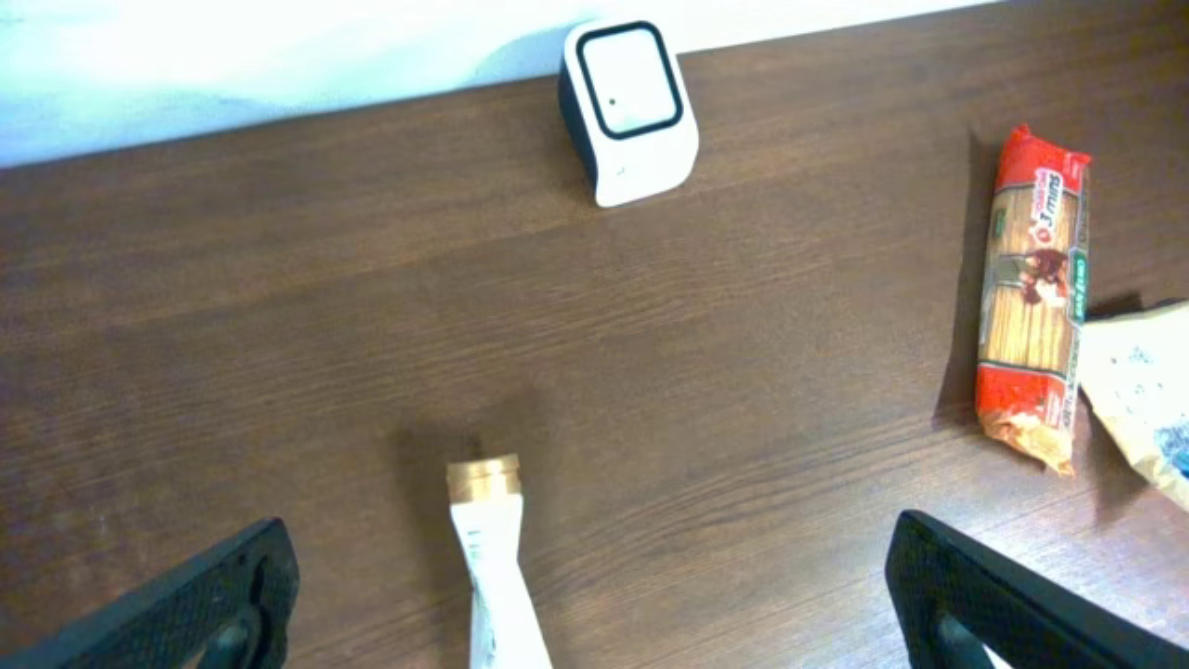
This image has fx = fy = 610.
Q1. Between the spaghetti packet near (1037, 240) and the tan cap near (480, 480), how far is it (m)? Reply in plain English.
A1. Close to 0.521 meters.

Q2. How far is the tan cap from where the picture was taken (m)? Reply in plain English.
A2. Roughly 0.387 meters.

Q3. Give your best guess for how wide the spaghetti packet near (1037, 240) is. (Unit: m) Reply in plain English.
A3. Close to 0.086 meters.

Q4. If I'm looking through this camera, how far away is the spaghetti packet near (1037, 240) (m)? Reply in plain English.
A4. It's 0.532 meters away.

